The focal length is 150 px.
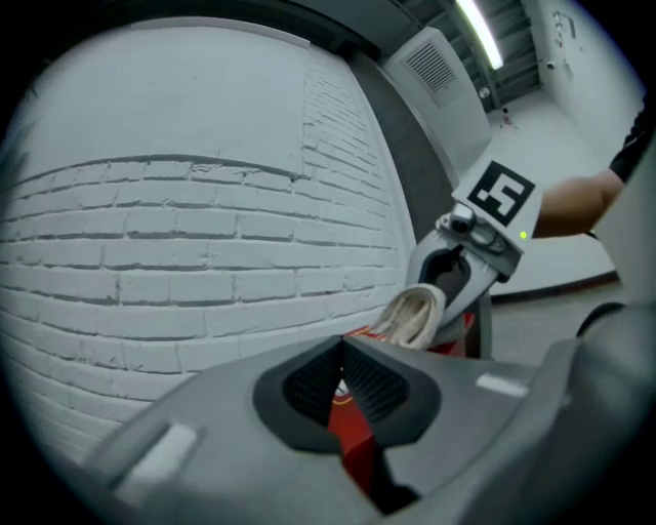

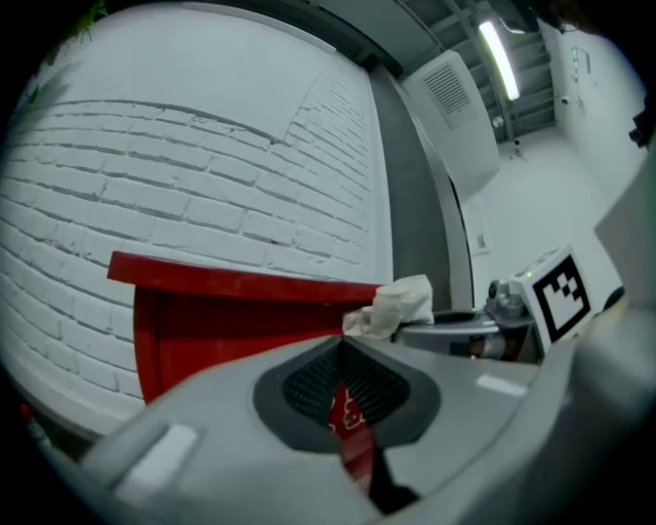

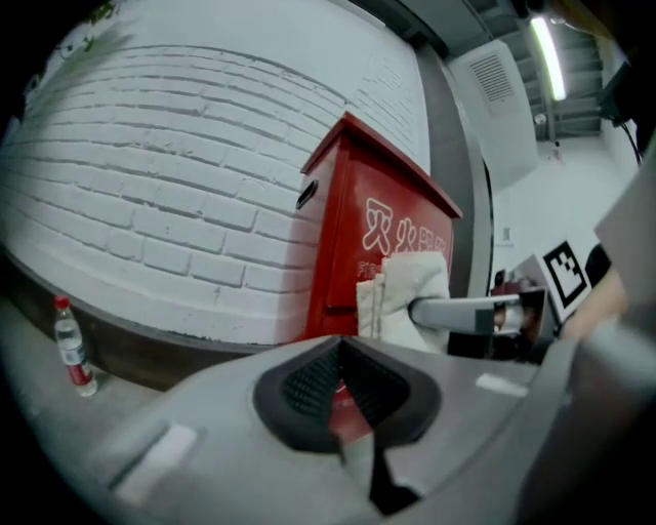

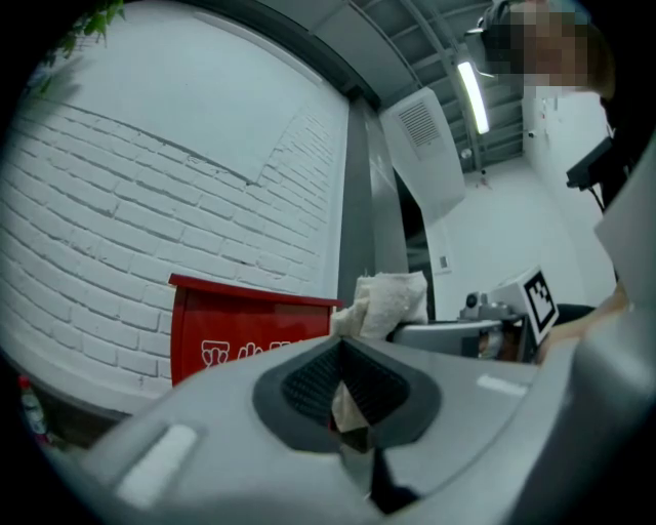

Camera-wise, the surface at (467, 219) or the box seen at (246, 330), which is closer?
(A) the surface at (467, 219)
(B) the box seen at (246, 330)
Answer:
(B) the box seen at (246, 330)
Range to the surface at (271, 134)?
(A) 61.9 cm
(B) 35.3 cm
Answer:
(A) 61.9 cm
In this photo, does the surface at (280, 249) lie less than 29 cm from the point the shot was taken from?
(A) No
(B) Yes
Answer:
(A) No
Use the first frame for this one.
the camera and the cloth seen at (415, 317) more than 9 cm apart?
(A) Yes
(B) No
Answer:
(A) Yes
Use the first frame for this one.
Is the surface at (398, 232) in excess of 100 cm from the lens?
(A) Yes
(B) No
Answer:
(B) No
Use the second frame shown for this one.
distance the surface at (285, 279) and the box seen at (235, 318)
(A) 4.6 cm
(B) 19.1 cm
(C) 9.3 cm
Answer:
(A) 4.6 cm
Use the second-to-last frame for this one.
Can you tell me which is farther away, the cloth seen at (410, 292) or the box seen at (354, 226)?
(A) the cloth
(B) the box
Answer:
(B) the box
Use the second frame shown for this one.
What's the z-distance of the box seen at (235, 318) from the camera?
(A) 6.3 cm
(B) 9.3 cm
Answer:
(B) 9.3 cm
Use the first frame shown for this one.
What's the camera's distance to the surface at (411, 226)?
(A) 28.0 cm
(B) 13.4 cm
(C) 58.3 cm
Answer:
(C) 58.3 cm
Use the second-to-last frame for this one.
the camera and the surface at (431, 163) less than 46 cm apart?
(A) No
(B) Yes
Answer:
(A) No
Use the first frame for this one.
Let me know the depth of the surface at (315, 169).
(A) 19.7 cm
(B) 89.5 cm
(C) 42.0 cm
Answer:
(C) 42.0 cm
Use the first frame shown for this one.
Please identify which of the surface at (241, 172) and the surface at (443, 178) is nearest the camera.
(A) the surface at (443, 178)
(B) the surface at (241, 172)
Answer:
(B) the surface at (241, 172)
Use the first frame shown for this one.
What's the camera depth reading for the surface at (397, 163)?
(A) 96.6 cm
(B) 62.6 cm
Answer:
(B) 62.6 cm
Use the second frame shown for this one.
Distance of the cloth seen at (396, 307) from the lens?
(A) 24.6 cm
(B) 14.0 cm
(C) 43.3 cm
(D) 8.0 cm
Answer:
(B) 14.0 cm
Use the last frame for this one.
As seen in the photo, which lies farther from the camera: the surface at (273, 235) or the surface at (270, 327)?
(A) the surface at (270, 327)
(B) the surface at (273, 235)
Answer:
(B) the surface at (273, 235)
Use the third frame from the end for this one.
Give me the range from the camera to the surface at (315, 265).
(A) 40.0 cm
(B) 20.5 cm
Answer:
(A) 40.0 cm
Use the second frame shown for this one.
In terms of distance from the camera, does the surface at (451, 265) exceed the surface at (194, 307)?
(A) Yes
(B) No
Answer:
(A) Yes
